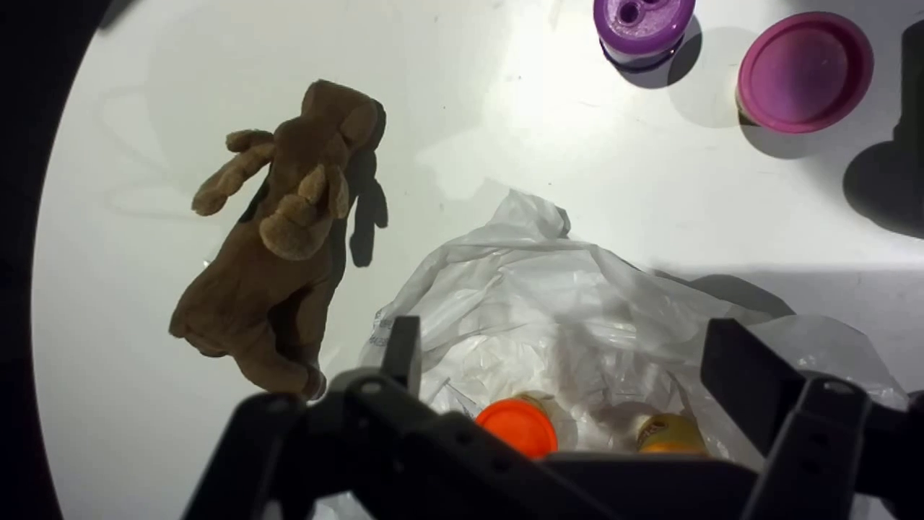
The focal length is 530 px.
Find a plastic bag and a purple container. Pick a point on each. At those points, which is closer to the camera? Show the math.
Plastic bag: pixel (550, 322), depth: about 32.7 cm
Purple container: pixel (639, 24), depth: about 24.5 cm
Compare the depths: 24.5 < 32.7
Closer: purple container
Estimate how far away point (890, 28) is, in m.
0.26
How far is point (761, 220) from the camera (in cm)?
29.4
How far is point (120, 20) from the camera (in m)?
0.41
